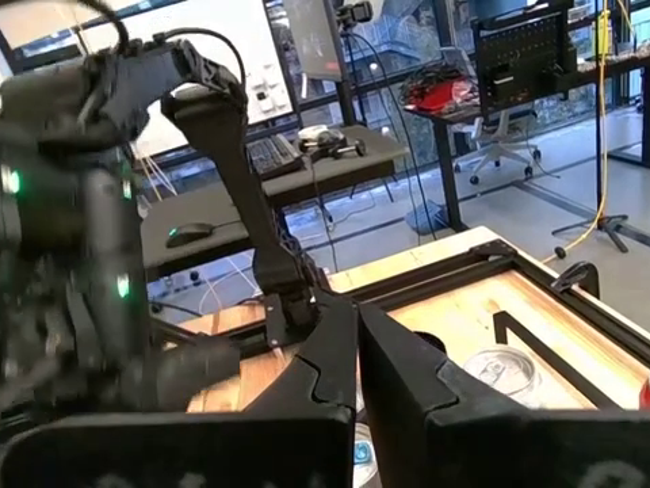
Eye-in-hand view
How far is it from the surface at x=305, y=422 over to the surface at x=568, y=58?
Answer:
approximately 265 cm
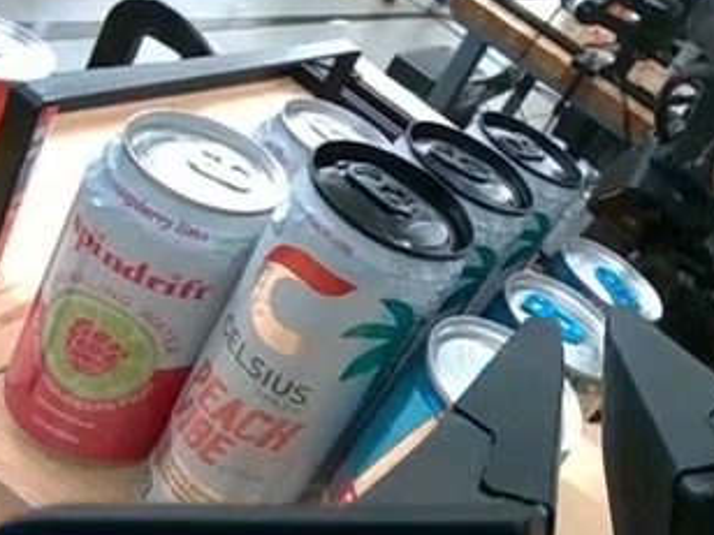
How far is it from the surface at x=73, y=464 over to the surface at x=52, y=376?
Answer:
approximately 4 cm
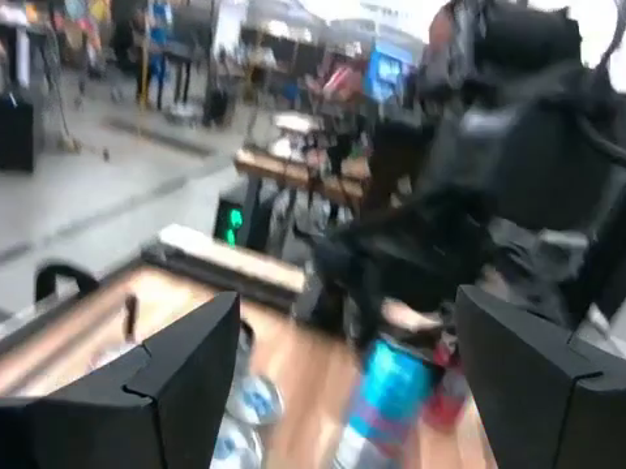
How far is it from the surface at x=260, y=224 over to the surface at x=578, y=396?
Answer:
approximately 233 cm
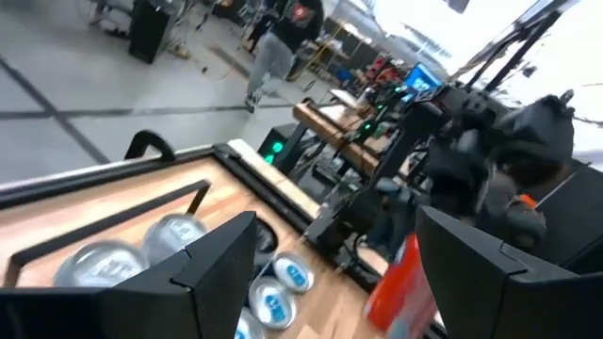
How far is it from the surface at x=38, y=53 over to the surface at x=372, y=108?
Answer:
approximately 264 cm
